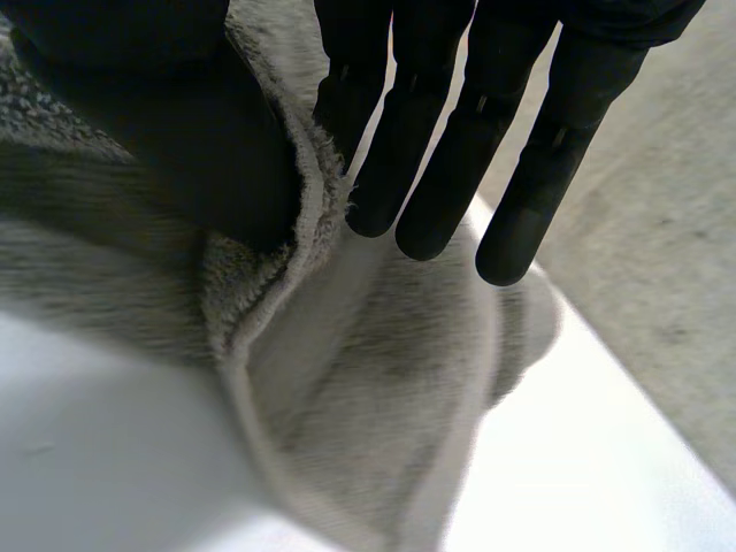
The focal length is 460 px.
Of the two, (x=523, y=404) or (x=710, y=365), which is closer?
(x=523, y=404)

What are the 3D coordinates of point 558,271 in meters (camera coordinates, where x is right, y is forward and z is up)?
(0.269, 0.626, 0.000)

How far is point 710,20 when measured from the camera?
53.7 centimetres

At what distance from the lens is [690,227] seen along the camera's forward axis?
538mm

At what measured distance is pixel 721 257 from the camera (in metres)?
0.519

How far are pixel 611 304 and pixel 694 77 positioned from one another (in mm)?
292

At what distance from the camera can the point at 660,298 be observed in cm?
55.2

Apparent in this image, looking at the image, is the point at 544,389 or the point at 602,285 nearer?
the point at 544,389

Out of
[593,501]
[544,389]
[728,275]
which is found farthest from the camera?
[728,275]

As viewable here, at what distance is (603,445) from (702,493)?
19.4 centimetres

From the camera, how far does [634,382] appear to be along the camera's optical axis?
560 millimetres

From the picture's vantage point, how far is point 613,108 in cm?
59.5

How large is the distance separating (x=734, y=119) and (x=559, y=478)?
513mm

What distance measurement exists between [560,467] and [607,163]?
0.476 m

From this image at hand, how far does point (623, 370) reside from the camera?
55.7 centimetres

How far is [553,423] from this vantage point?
0.287m

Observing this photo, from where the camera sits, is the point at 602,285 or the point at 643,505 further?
the point at 602,285

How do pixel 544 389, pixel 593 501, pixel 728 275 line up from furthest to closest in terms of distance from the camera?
pixel 728 275, pixel 544 389, pixel 593 501

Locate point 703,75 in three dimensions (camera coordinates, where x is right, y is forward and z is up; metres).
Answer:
(0.407, 0.538, 0.236)

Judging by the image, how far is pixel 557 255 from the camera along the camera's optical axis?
629 millimetres

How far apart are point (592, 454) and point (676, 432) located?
32.3cm

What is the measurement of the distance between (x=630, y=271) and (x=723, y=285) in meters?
0.095

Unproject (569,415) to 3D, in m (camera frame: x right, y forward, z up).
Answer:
(0.144, 0.315, -0.101)
